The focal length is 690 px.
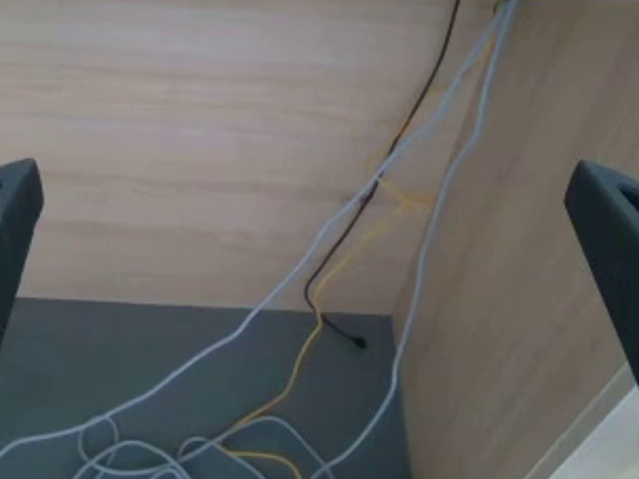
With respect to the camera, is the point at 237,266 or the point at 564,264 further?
the point at 237,266

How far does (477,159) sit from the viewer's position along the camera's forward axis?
0.94 metres

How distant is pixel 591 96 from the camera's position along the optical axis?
2.222ft

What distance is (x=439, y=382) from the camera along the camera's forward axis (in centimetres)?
106.2

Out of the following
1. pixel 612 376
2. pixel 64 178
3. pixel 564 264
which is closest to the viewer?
pixel 612 376

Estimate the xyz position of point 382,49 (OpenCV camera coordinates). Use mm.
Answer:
(80, -243, 901)

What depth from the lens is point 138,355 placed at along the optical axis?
121.7 centimetres

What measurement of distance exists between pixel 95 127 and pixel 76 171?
0.317 feet

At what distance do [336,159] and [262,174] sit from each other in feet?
0.37

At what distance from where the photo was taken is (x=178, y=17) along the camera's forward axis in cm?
85.0

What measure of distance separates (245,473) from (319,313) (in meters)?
0.32

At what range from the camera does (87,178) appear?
1039 millimetres

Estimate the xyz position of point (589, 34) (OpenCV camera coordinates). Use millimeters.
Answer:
(256, -195, 685)

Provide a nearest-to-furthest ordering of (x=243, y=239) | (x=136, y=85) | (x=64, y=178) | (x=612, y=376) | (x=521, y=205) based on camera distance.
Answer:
(x=612, y=376), (x=521, y=205), (x=136, y=85), (x=64, y=178), (x=243, y=239)

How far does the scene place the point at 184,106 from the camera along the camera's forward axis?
0.95m

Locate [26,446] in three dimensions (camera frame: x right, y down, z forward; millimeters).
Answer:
(-466, 329, 1097)

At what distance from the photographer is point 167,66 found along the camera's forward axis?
90.0cm

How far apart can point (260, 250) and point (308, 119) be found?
0.29 m

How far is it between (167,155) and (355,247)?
356mm

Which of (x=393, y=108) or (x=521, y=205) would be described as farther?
(x=393, y=108)

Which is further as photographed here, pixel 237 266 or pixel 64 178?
pixel 237 266

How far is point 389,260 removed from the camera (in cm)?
121.3

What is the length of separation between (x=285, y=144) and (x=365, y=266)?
0.31 m
